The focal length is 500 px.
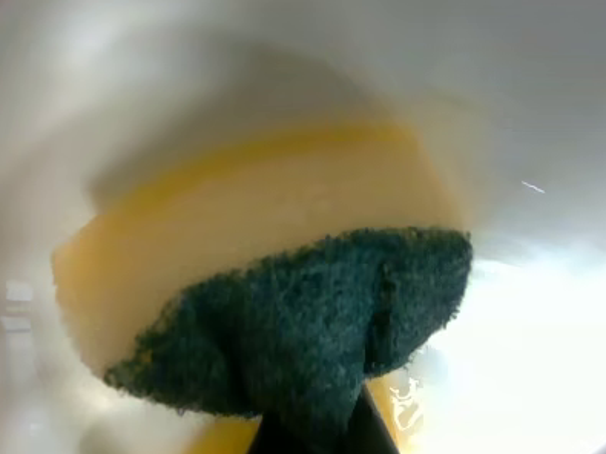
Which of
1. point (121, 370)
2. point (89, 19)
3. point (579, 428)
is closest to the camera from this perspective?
point (89, 19)

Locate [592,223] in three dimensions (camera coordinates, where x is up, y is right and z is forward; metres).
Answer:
(0.001, 0.058, 0.096)

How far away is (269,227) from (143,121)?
26 mm

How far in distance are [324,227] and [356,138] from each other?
1.6 cm

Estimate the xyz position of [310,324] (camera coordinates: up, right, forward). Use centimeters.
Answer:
(-1.6, 0.1, 8.0)

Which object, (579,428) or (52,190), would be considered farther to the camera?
(579,428)

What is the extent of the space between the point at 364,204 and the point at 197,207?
28mm

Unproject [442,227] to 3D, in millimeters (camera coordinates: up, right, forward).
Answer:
(0, 26, 90)

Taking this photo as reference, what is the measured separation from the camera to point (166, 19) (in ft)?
0.230

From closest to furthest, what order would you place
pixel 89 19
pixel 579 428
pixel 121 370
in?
pixel 89 19
pixel 121 370
pixel 579 428

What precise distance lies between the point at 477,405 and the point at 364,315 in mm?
44

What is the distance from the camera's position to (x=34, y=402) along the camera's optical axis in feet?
0.301

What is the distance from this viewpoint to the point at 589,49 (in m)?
0.080

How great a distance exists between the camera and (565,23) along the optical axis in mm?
78

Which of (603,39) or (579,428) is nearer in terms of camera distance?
(603,39)

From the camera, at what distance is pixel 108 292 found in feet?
0.281

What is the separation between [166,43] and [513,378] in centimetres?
9.7

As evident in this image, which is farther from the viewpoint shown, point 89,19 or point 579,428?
point 579,428

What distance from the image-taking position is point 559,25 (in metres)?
0.078

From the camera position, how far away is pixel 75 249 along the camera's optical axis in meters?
0.084

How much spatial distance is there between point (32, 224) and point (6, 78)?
22 mm

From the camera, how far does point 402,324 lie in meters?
0.090

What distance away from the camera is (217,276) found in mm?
84
